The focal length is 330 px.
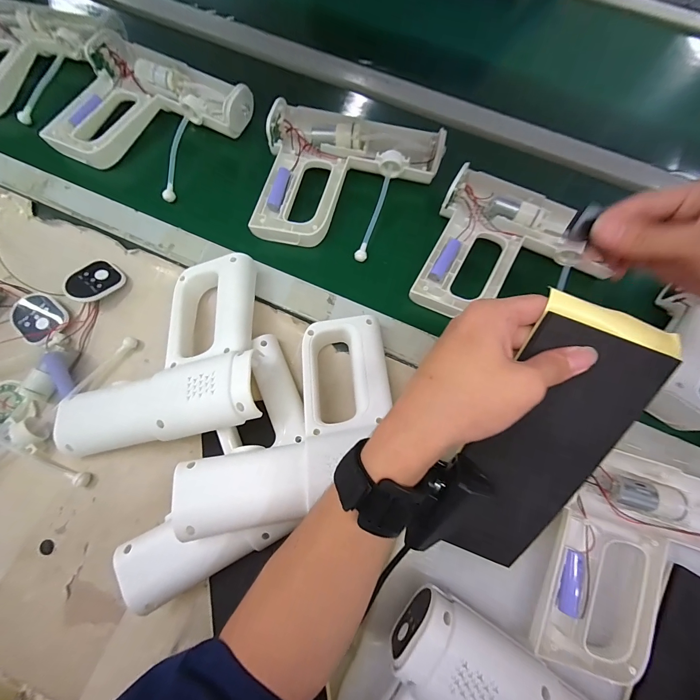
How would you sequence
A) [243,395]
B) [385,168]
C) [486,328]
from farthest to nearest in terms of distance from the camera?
[385,168] > [243,395] > [486,328]

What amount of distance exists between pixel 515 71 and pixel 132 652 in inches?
50.53

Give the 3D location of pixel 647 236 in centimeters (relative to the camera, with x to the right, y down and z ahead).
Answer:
(18.9, -7.2, 21.2)

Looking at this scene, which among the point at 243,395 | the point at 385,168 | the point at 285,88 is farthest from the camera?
the point at 285,88

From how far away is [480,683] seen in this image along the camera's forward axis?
234 mm

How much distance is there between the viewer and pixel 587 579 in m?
0.289

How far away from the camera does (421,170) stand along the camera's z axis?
419 millimetres

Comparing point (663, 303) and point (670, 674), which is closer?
point (670, 674)

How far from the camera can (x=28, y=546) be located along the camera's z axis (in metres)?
0.319

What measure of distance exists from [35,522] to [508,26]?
4.077 ft

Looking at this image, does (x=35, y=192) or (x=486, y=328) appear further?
(x=35, y=192)

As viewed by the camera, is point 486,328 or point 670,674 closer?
point 486,328

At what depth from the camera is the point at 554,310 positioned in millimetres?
217

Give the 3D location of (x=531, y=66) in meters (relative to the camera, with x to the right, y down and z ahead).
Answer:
(0.454, -0.710, 0.837)

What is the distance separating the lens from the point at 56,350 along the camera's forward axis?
1.152 ft

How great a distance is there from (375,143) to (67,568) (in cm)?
58.0

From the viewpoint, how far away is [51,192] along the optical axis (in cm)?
42.5

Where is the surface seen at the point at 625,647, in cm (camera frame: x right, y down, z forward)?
(23.0, 24.9, 27.9)

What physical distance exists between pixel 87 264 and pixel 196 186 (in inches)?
6.40

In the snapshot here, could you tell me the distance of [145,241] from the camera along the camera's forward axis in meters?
0.408

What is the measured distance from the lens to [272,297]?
37.2 centimetres

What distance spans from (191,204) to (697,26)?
33.64 inches

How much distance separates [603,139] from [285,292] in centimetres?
101.8
